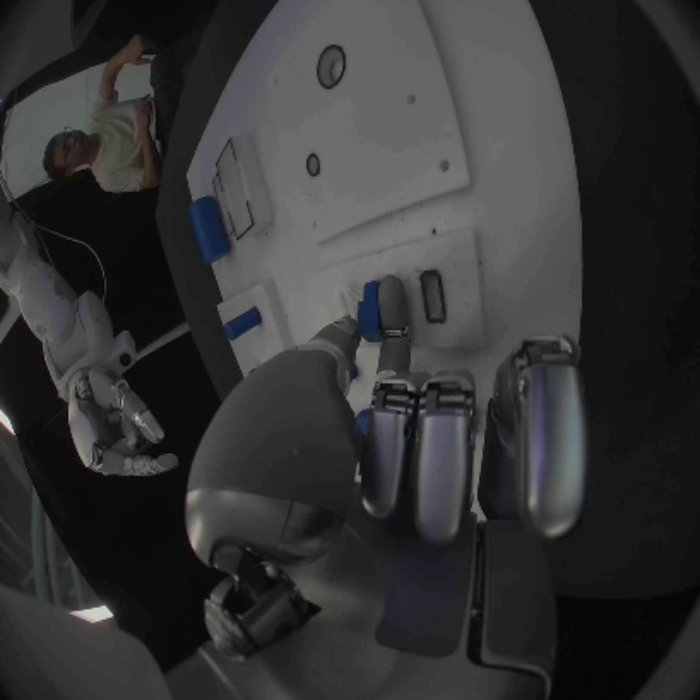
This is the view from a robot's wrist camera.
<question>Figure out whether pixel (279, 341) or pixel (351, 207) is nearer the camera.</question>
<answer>pixel (351, 207)</answer>
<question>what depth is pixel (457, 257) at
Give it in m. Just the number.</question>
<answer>0.104</answer>
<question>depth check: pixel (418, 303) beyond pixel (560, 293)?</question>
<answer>Yep</answer>
